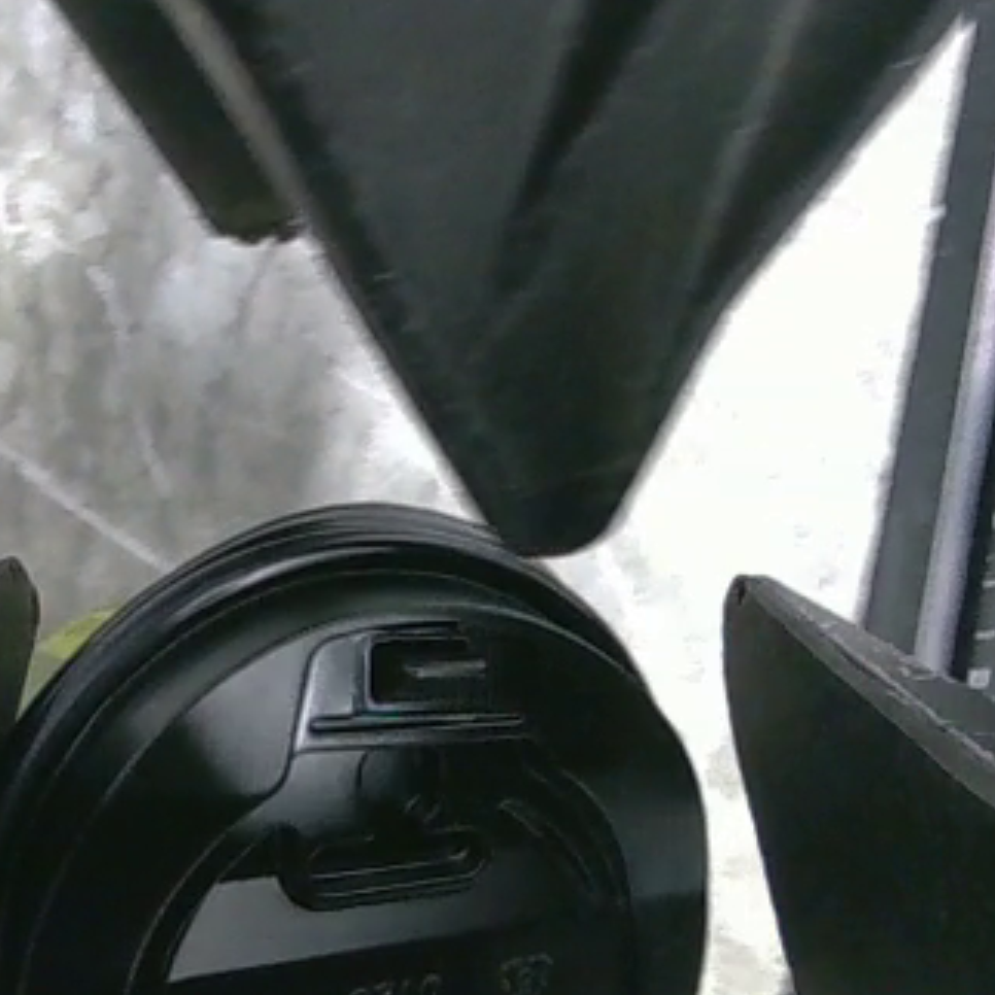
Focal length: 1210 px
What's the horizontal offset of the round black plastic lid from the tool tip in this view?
0.2cm left

